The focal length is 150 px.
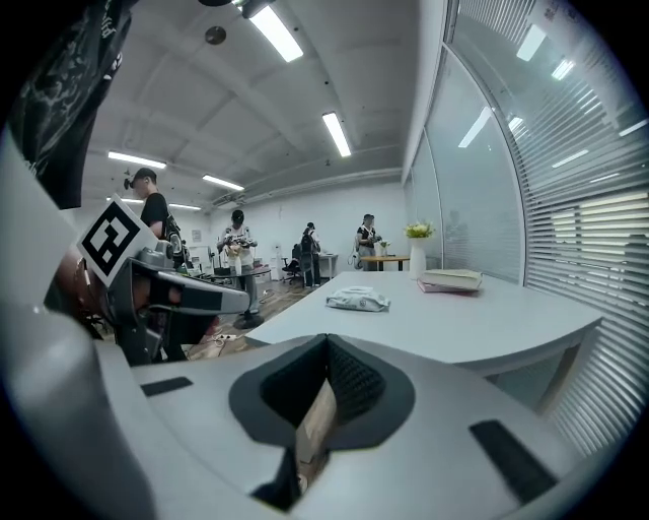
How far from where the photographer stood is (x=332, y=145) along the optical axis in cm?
376.0

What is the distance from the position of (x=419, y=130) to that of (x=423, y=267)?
82.60 inches

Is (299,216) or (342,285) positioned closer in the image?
(342,285)

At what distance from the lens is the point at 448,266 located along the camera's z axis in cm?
132.8

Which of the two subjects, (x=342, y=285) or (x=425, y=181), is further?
(x=425, y=181)

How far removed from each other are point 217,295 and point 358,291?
1.393ft

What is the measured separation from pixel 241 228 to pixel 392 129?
12.991ft

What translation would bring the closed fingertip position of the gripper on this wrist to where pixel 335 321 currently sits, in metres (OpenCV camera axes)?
(0.026, 0.115, 0.298)

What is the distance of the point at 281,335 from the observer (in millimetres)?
335

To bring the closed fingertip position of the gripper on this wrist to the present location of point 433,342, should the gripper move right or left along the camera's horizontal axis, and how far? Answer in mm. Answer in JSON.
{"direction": "right", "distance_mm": 221}

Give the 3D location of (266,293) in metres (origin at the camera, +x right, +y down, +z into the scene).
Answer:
(-1.489, 0.786, 3.491)

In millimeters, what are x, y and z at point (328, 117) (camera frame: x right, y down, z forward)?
(0, -2121, 1781)

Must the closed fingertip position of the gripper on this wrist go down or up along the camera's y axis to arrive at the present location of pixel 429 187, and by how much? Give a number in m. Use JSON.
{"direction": "up", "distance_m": 1.021}

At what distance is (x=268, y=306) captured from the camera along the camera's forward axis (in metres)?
2.65

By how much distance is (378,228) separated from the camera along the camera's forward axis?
402.2 cm

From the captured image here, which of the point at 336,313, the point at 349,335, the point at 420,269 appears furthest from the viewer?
the point at 420,269

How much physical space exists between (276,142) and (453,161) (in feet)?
13.48

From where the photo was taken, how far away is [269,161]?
417.3 cm

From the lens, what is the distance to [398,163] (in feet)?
11.84

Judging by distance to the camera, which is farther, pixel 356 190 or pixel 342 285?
pixel 356 190

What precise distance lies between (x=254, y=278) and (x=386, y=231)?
339.6 centimetres

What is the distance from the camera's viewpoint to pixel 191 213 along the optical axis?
16.802 feet

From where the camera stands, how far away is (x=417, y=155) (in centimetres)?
197.5

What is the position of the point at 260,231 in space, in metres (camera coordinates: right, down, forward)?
(-2.525, -1.089, 5.357)

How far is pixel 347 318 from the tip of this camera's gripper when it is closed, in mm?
338

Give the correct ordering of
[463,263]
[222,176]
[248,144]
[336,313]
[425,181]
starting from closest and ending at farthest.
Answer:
[336,313]
[463,263]
[425,181]
[248,144]
[222,176]

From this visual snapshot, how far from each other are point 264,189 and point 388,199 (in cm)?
427.8
